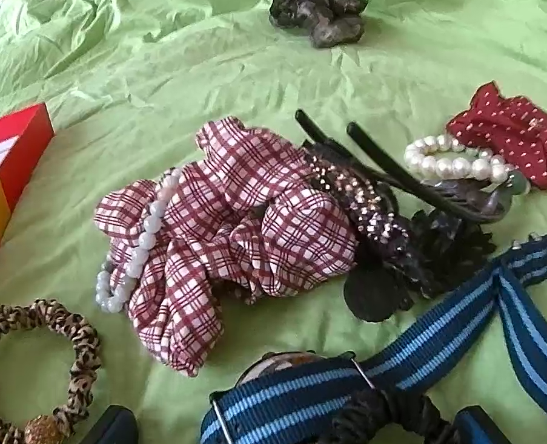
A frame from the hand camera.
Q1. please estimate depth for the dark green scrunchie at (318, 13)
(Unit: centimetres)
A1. 31.4

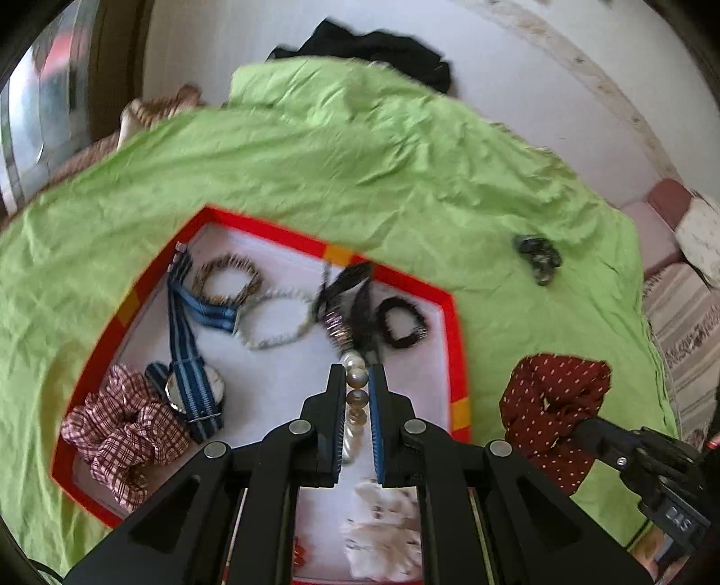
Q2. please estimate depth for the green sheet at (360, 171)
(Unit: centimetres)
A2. 39.2

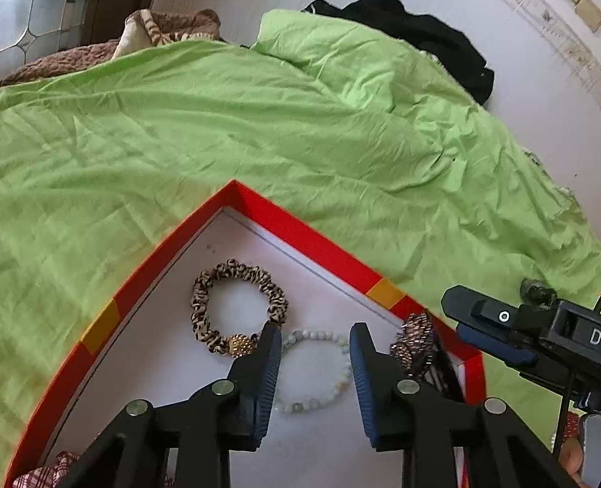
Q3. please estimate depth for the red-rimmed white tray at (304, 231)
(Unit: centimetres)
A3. 19.9

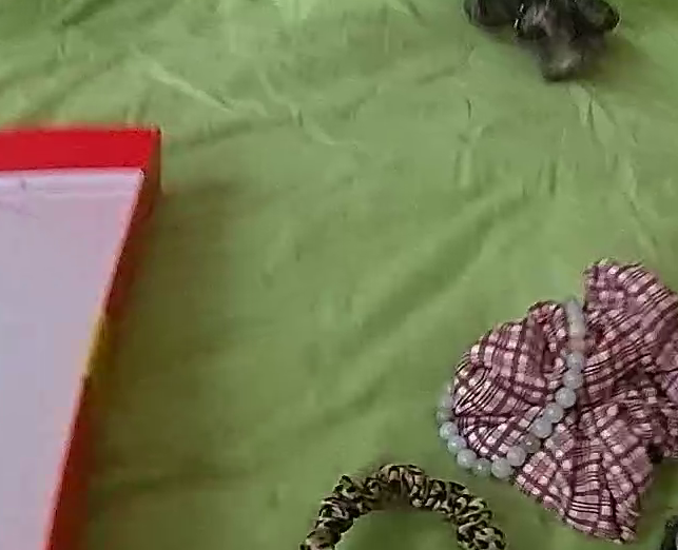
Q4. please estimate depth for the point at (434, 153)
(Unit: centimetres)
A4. 30.5

